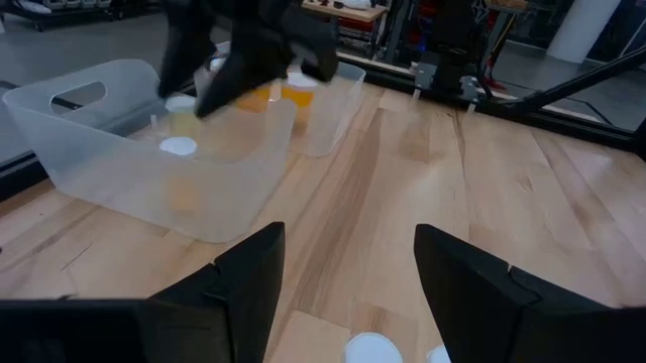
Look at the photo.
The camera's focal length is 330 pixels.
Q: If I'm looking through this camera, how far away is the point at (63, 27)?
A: 304.9 cm.
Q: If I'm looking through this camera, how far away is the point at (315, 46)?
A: 22.5 cm.
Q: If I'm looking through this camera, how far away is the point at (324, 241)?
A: 28.9 cm.
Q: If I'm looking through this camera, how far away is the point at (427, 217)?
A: 34.2 cm.
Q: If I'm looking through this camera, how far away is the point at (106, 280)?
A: 22.1 cm.
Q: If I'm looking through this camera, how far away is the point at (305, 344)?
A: 21.1 cm.
